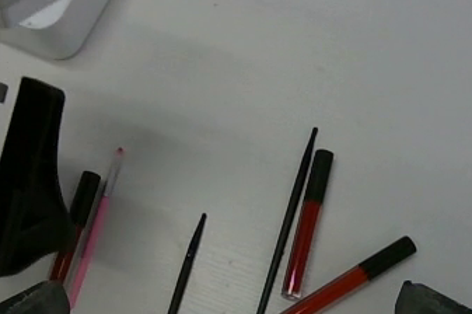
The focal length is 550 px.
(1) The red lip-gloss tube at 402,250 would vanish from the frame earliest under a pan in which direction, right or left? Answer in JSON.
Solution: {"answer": "left"}
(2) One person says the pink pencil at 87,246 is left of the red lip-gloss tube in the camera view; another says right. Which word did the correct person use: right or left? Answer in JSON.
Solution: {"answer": "left"}
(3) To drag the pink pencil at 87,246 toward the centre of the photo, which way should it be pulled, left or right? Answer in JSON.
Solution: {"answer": "right"}
